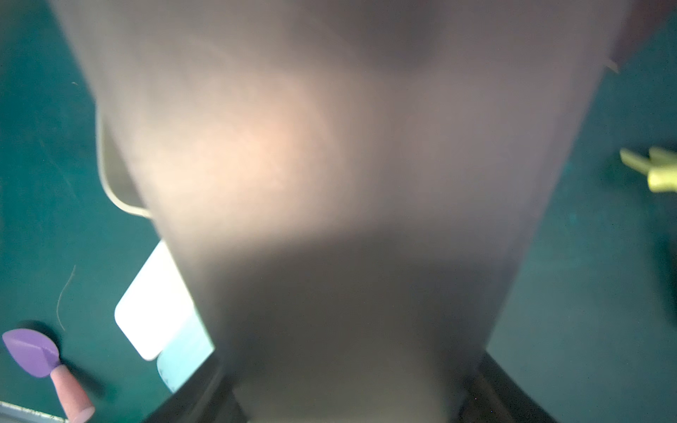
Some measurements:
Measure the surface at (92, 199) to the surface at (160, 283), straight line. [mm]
188 mm.

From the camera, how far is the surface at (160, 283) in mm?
322 mm.

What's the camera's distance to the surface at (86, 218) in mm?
373 mm.

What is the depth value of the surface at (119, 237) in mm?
363 mm.

